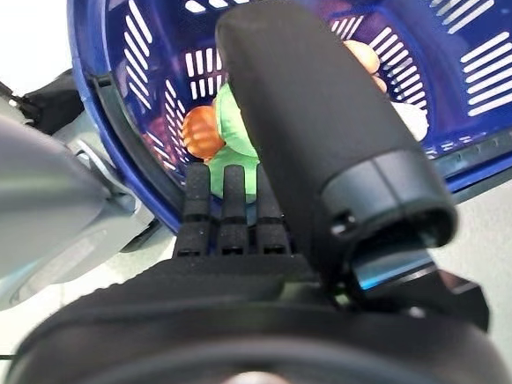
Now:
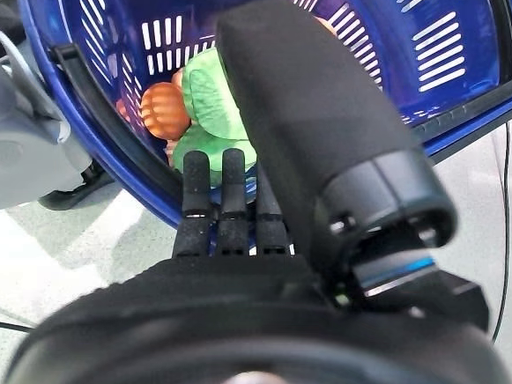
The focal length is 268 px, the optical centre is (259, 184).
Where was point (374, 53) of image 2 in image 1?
[418, 75]
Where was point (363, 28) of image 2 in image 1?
[406, 51]
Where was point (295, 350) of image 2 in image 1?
on the gripper
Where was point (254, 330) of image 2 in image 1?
on the gripper
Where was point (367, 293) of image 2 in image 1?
on the gripper
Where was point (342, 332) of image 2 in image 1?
on the gripper
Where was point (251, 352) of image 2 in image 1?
on the gripper
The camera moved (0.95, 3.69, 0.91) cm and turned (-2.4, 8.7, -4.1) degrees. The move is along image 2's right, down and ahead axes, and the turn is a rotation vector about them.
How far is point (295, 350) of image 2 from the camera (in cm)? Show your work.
Same point in image 1: it moves with the camera, so can't triangulate
Depth by eye: about 4.6 cm
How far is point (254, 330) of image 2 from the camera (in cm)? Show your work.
Same point in image 1: it moves with the camera, so can't triangulate
Depth by eye: about 4.9 cm
